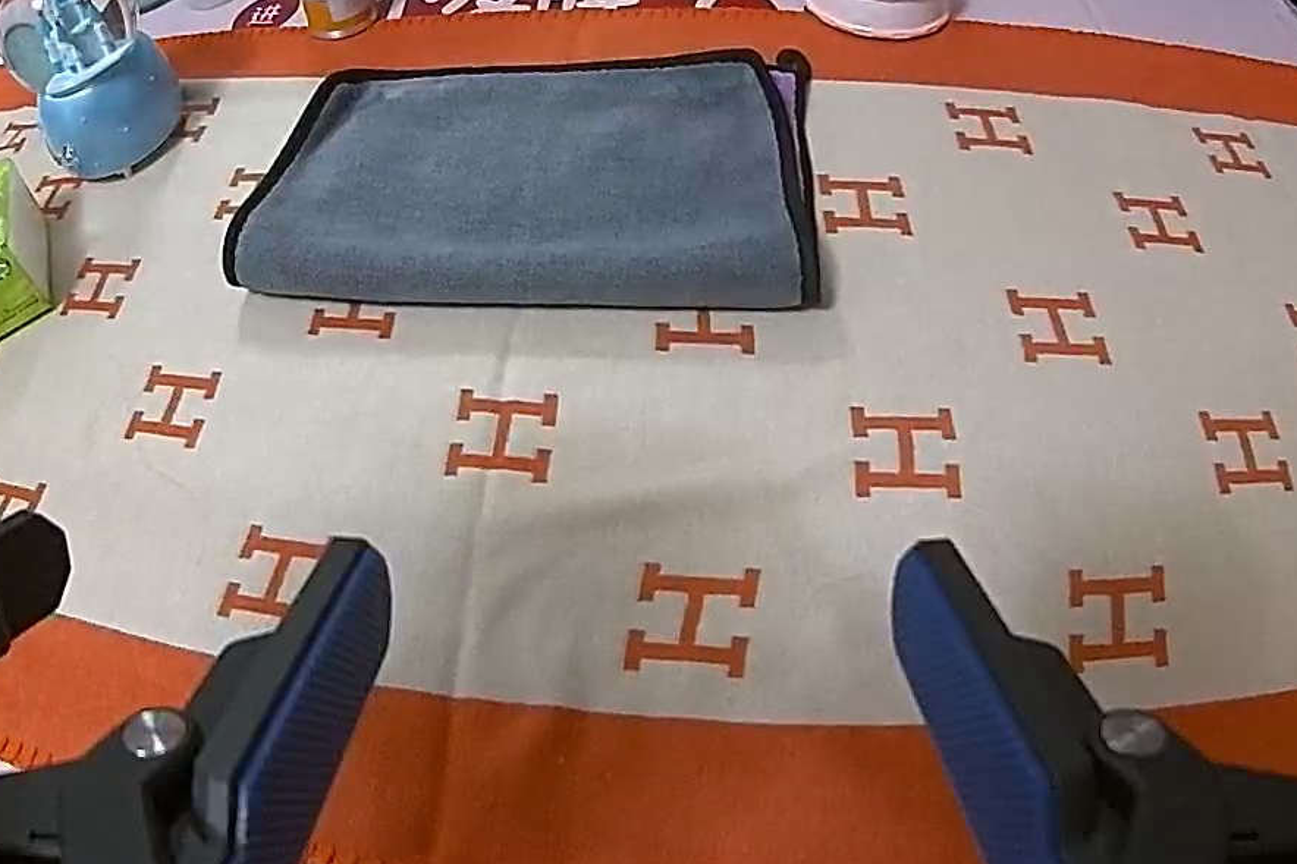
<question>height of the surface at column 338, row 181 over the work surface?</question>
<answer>1.5 cm</answer>
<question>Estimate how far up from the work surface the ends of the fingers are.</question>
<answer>20.9 cm</answer>
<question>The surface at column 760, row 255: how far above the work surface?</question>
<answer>2.7 cm</answer>
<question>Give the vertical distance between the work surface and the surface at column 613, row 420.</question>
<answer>0.0 cm</answer>
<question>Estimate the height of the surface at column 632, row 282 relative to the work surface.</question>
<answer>1.8 cm</answer>
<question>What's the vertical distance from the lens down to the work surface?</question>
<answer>33.3 cm</answer>
